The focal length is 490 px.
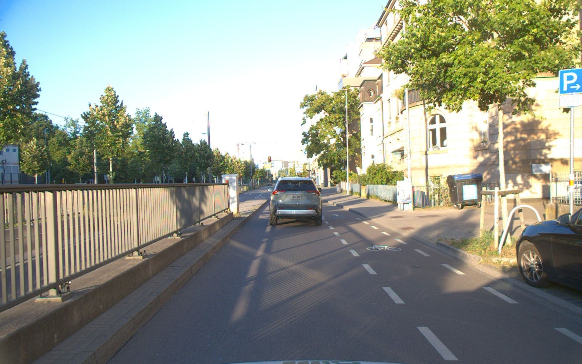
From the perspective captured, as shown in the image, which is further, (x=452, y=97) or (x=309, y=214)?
(x=309, y=214)

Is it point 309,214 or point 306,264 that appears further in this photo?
point 309,214

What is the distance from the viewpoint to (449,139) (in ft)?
86.5

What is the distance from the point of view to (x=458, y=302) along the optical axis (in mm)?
6381

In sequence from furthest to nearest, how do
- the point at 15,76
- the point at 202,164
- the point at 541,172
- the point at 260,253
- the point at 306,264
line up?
the point at 202,164 > the point at 541,172 > the point at 15,76 > the point at 260,253 > the point at 306,264

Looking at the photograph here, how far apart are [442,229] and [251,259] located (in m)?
7.07

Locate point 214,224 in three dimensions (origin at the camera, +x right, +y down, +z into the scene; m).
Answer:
(-2.22, 1.17, 13.32)

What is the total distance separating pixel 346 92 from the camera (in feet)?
203

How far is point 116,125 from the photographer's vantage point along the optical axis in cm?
2558

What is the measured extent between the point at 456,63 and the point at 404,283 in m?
4.58

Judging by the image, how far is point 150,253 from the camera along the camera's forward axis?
304 inches

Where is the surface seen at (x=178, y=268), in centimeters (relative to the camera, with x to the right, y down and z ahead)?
(-192, 138, 797)

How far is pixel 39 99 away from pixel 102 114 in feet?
29.3

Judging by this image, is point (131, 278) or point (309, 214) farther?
point (309, 214)

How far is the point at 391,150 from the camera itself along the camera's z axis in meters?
48.1

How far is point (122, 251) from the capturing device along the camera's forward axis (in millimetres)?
6255

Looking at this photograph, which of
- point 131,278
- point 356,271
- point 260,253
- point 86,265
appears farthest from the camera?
point 260,253

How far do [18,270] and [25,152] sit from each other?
47.2m

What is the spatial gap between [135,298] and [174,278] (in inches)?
52.4

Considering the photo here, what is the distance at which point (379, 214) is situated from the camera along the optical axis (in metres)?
22.2

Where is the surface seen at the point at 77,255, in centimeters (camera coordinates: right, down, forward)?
(-220, 74, 493)

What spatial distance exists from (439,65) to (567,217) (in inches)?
171

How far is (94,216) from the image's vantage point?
541 cm
